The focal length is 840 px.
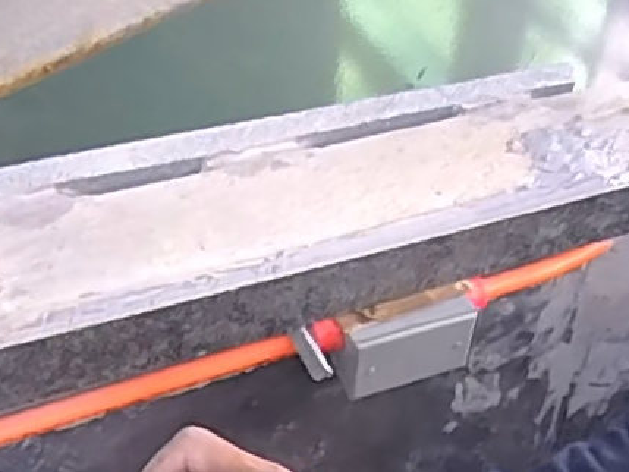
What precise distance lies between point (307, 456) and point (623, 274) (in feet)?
1.293

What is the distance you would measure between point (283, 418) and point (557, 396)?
0.385 m

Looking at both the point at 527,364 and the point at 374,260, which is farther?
the point at 527,364

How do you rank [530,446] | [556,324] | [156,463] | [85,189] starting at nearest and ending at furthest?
[156,463] → [85,189] → [556,324] → [530,446]

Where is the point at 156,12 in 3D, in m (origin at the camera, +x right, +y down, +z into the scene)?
(-0.034, -0.048, 0.182)

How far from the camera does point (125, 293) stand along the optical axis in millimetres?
663

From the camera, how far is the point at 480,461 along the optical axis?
104.0cm

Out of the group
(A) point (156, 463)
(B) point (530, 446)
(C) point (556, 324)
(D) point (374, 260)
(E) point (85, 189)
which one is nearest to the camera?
(A) point (156, 463)

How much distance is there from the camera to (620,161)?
0.819m

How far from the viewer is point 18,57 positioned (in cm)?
16.4

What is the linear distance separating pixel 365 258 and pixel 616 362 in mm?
509

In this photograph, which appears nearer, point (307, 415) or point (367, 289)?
point (367, 289)

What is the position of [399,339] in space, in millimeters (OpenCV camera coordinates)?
(72, 88, 710)

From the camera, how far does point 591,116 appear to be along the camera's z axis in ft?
2.912

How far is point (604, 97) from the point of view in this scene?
927 millimetres

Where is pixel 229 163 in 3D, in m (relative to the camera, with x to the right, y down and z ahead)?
(-0.081, -0.070, 0.806)

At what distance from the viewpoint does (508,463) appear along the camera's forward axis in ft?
3.514

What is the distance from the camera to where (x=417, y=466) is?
101.3 cm

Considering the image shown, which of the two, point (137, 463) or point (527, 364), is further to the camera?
point (527, 364)

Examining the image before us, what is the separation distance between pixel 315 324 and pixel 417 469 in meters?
0.394

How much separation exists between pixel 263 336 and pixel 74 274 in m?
0.159

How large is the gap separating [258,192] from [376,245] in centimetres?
13.9

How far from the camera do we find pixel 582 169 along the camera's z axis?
0.805 meters
